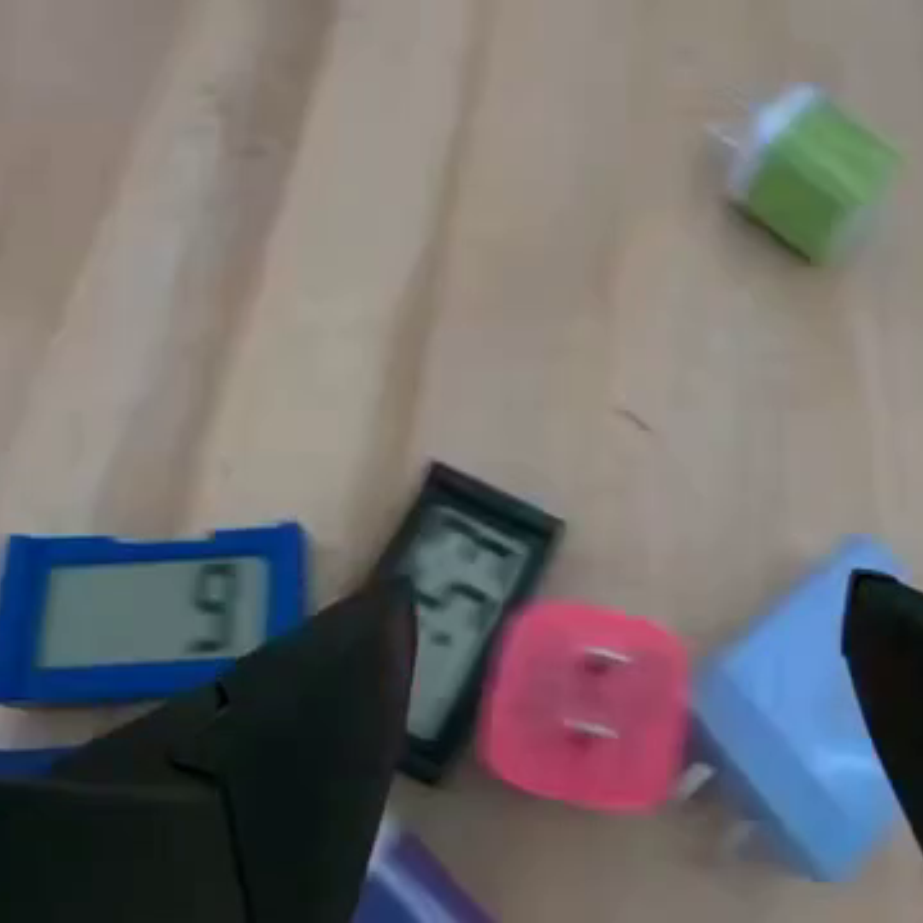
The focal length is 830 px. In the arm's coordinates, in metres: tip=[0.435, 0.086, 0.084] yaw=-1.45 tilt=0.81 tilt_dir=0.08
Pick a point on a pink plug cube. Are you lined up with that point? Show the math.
Pink plug cube: at (590, 706)
Where the gripper would land if it went straight down: (597, 672)
Offset right in the picture: about -0.001 m
Offset up in the picture: about -0.006 m
Picture right, in the arm's axes = (cos(yaw), sin(yaw)) = (cos(-1.45), sin(-1.45)) = (0.121, -0.993)
Picture up, in the arm's axes = (-sin(yaw), cos(yaw)) = (0.993, 0.121)
Move = offset right * picture right + offset up * picture up = -0.001 * (0.121, -0.993) + (-0.006) * (0.993, 0.121) = (-0.006, 0.000) m
New position = tip + move = (0.435, 0.086) + (-0.006, 0.000) = (0.429, 0.086) m
Distance to move = sqrt((-0.006)^2 + 0.000^2) = 0.006 m
Lined up (within 0.02 m)? 0.006 < 0.02, so yes
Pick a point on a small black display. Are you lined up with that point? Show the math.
Small black display: at (467, 598)
Where the gripper would land if it went straight down: (597, 672)
Offset right in the picture: about -0.024 m
Offset up in the picture: about 0.020 m
Picture right, in the arm's axes = (cos(yaw), sin(yaw)) = (cos(-1.45), sin(-1.45)) = (0.121, -0.993)
Picture up, in the arm's axes = (-sin(yaw), cos(yaw)) = (0.993, 0.121)
Move = offset right * picture right + offset up * picture up = -0.024 * (0.121, -0.993) + 0.020 * (0.993, 0.121) = (0.017, 0.026) m
New position = tip + move = (0.435, 0.086) + (0.017, 0.026) = (0.452, 0.112) m
Distance to move = sqrt(0.017^2 + 0.026^2) = 0.031 m
Lined up (within 0.02 m)? 0.031 >= 0.02, so no
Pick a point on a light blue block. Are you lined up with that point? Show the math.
Light blue block: at (814, 731)
Where the gripper would land if it went straight down: (597, 672)
Offset right in the picture: about 0.043 m
Offset up in the picture: about -0.007 m
Picture right, in the arm's axes = (cos(yaw), sin(yaw)) = (cos(-1.45), sin(-1.45)) = (0.121, -0.993)
Picture up, in the arm's axes = (-sin(yaw), cos(yaw)) = (0.993, 0.121)
Move = offset right * picture right + offset up * picture up = 0.043 * (0.121, -0.993) + (-0.007) * (0.993, 0.121) = (-0.002, -0.044) m
New position = tip + move = (0.435, 0.086) + (-0.002, -0.044) = (0.433, 0.042) m
Distance to move = sqrt((-0.002)^2 + (-0.044)^2) = 0.044 m
Lined up (within 0.02 m)? 0.044 >= 0.02, so no
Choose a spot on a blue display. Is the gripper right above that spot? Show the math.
Blue display: at (147, 616)
Where the gripper would land if it went straight down: (597, 672)
Offset right in the picture: about -0.089 m
Offset up in the picture: about 0.015 m
Picture right, in the arm's axes = (cos(yaw), sin(yaw)) = (cos(-1.45), sin(-1.45)) = (0.121, -0.993)
Picture up, in the arm's axes = (-sin(yaw), cos(yaw)) = (0.993, 0.121)
Move = offset right * picture right + offset up * picture up = -0.089 * (0.121, -0.993) + 0.015 * (0.993, 0.121) = (0.004, 0.090) m
New position = tip + move = (0.435, 0.086) + (0.004, 0.090) = (0.439, 0.176) m
Distance to move = sqrt(0.004^2 + 0.090^2) = 0.090 m
Lined up (within 0.02 m)? 0.090 >= 0.02, so no
